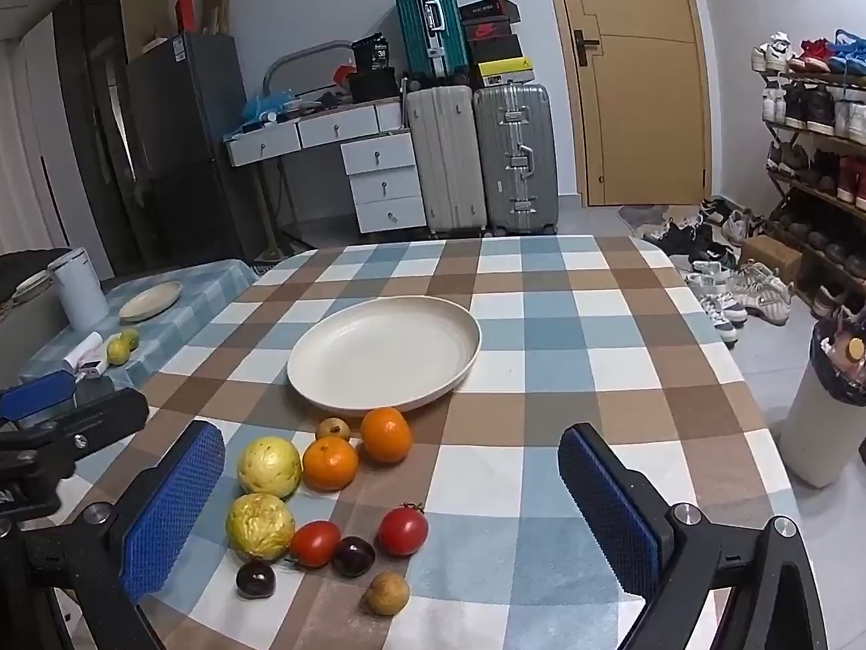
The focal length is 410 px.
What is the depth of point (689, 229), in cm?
145.6
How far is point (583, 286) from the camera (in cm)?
49.4
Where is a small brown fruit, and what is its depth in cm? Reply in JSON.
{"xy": [385, 596], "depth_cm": 18.7}
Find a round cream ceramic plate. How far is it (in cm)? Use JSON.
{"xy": [392, 351], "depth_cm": 43.7}
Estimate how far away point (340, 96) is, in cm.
198.8
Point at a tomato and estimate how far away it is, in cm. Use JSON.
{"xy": [403, 527], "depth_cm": 22.5}
